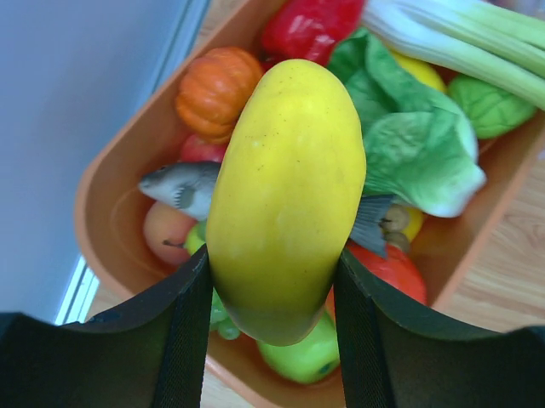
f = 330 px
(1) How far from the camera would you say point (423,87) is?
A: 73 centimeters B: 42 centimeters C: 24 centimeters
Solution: C
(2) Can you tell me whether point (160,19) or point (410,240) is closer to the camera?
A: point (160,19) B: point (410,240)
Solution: B
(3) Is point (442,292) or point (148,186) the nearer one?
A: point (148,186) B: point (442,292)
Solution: B
